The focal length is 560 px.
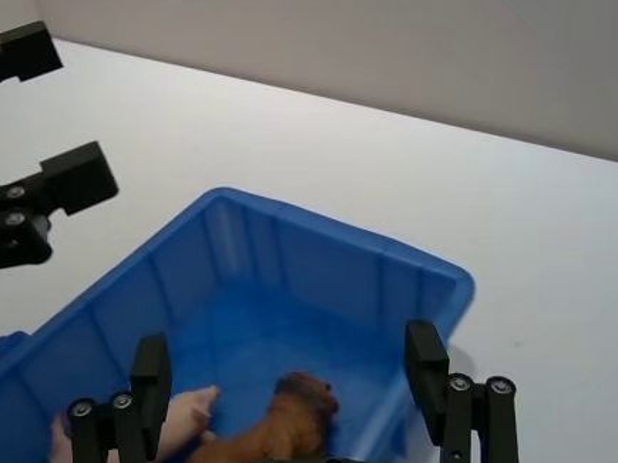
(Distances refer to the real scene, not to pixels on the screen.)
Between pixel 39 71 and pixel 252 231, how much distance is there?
0.18 m

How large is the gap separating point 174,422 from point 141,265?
88mm

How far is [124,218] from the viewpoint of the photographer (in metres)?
0.46

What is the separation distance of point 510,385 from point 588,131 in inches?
14.92

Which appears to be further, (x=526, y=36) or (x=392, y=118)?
(x=392, y=118)

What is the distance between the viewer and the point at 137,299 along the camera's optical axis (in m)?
0.32

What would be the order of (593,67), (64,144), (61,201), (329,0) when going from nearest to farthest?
1. (61,201)
2. (593,67)
3. (329,0)
4. (64,144)

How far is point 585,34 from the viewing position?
42.4 cm

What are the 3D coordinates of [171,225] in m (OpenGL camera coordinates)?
(-0.084, 0.004, -0.338)

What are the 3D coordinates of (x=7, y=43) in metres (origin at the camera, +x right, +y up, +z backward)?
(-0.111, 0.069, -0.196)

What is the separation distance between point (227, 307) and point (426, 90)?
0.29 metres

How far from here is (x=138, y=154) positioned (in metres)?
0.54

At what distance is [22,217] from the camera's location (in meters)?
0.15

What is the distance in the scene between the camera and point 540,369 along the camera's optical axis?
1.074 feet

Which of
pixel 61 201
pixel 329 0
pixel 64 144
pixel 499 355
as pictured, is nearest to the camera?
pixel 61 201

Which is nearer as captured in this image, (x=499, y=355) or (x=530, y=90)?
(x=499, y=355)

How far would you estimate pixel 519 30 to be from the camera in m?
0.45

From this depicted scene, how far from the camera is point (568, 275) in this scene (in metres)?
0.38

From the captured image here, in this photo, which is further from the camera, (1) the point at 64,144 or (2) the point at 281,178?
(1) the point at 64,144

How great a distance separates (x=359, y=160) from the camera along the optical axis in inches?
19.56

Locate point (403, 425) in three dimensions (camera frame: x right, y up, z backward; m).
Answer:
(0.044, -0.091, -0.272)

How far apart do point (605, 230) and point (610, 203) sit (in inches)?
1.30

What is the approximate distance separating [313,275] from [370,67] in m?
0.27
